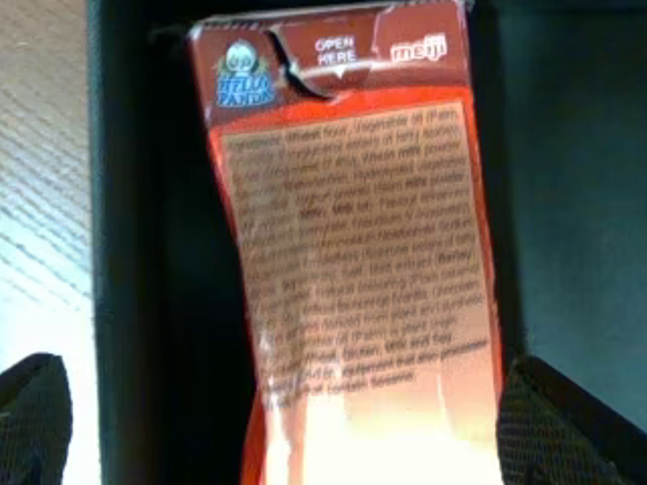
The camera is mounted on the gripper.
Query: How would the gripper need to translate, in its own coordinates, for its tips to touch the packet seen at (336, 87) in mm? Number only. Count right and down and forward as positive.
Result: (12, -25, 59)
